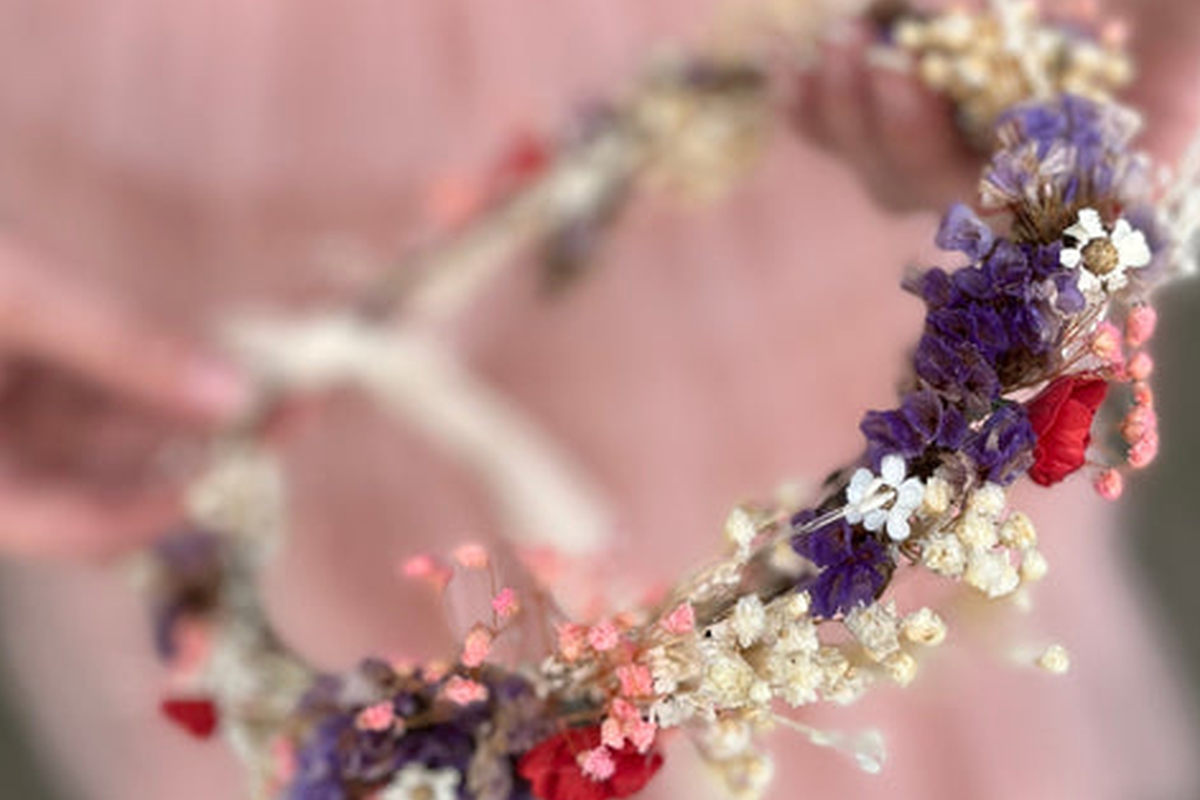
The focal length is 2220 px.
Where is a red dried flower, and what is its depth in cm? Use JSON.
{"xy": [574, 780], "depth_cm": 31.5}
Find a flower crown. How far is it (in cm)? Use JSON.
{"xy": [778, 564], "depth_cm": 31.9}
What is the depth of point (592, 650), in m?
0.32
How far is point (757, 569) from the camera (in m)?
0.32
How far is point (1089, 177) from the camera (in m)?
0.32
